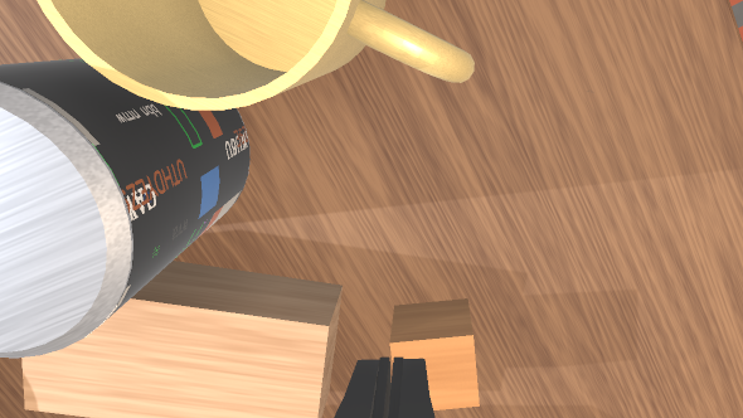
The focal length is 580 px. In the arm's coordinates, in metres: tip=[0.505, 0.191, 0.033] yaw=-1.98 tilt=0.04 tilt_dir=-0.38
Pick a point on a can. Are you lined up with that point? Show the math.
Can: at (52, 200)
Spot straight below the gripper: (408, 221)
Gap right in the picture ≈ -0.078 m
Gap up in the picture ≈ 0.042 m
Picture right, in the arm's axes = (cos(yaw), sin(yaw)) = (cos(-1.98), sin(-1.98)) = (-0.398, -0.917)
Picture up, in the arm's axes = (-sin(yaw), cos(yaw)) = (0.917, -0.398)
Move = gap right · picture right + gap up · picture up = -0.078 · (-0.398, -0.917) + 0.042 · (0.917, -0.398) = (0.070, 0.055) m
Goal = tip + move = (0.505, 0.191) + (0.070, 0.055) = (0.575, 0.246) m
Distance to move = √(0.070² + 0.055²) = 0.089 m
Lined up (within 0.02 m)? 0.089 ≥ 0.02, so no
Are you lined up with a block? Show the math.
Block: at (441, 349)
Spot straight below the gripper: (408, 221)
Gap right in the picture ≈ 0.014 m
Gap up in the picture ≈ -0.044 m
Picture right, in the arm's axes = (cos(yaw), sin(yaw)) = (cos(-1.98), sin(-1.98)) = (-0.398, -0.917)
Picture up, in the arm's axes = (-sin(yaw), cos(yaw)) = (0.917, -0.398)
Move = gap right · picture right + gap up · picture up = 0.014 · (-0.398, -0.917) + (-0.044) · (0.917, -0.398) = (-0.046, 0.005) m
Goal = tip + move = (0.505, 0.191) + (-0.046, 0.005) = (0.459, 0.196) m
Distance to move = √((-0.046)² + 0.005²) = 0.046 m
Lined up (within 0.02 m)? 0.046 ≥ 0.02, so no
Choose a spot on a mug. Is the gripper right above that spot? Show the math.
Mug: at (222, 5)
Spot straight below the gripper: (408, 221)
Gap right in the picture ≈ -0.068 m
Gap up in the picture ≈ 0.089 m
Picture right, in the arm's axes = (cos(yaw), sin(yaw)) = (cos(-1.98), sin(-1.98)) = (-0.398, -0.917)
Picture up, in the arm's axes = (-sin(yaw), cos(yaw)) = (0.917, -0.398)
Move = gap right · picture right + gap up · picture up = -0.068 · (-0.398, -0.917) + 0.089 · (0.917, -0.398) = (0.109, 0.027) m
Goal = tip + move = (0.505, 0.191) + (0.109, 0.027) = (0.614, 0.218) m
Distance to move = √(0.109² + 0.027²) = 0.112 m
Lined up (within 0.02 m)? 0.112 ≥ 0.02, so no
